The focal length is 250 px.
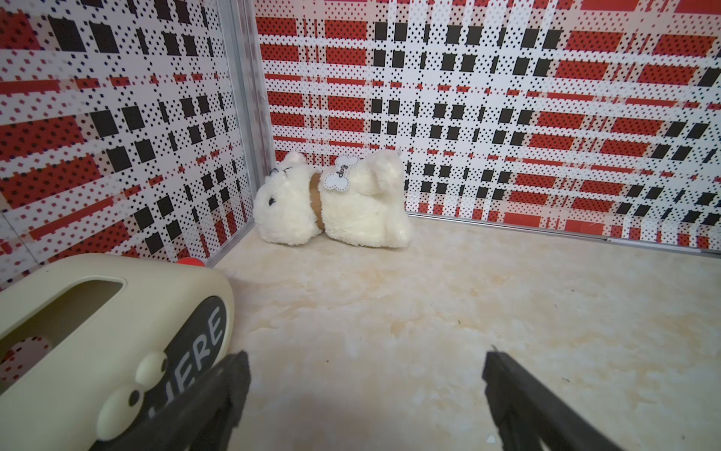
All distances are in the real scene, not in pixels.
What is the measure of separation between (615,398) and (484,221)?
324 mm

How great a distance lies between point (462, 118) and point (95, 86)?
18.74 inches

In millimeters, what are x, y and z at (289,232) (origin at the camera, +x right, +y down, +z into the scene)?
(-101, 12, 344)

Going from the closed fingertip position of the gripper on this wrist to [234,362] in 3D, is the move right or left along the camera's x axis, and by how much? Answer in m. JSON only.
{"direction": "left", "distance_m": 0.047}

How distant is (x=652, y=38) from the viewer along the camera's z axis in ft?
1.16

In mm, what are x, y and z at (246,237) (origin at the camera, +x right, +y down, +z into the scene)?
(-182, 21, 391)

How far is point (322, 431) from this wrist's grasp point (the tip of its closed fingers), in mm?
142

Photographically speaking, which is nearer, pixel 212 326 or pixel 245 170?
pixel 212 326

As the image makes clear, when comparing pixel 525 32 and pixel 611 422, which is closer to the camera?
pixel 611 422

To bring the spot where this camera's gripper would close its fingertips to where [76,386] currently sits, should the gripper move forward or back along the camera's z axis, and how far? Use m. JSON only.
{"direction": "forward", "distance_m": 0.021}

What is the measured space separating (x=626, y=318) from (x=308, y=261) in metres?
0.39

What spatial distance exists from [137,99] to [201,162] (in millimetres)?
111

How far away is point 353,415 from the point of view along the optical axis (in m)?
0.20

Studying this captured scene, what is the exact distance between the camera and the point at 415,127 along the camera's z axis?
0.46 meters

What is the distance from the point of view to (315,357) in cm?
24.1

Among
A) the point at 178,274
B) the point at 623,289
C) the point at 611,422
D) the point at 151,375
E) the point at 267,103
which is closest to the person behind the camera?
the point at 151,375

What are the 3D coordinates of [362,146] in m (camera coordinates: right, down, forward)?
(-0.002, -0.140, 0.493)

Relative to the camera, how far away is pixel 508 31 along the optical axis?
374mm

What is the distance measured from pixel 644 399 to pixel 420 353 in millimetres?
196

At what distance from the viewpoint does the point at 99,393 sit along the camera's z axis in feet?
0.39

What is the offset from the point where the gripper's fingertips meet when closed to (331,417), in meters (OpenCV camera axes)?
(-0.027, 0.094, 0.106)

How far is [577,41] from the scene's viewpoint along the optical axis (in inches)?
14.50

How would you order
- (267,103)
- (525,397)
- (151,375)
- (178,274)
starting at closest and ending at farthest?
(525,397), (151,375), (178,274), (267,103)

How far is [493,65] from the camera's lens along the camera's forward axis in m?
0.40

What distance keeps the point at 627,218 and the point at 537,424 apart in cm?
61.9

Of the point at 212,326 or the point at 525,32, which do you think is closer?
the point at 212,326

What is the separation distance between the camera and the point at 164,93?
12.16 inches
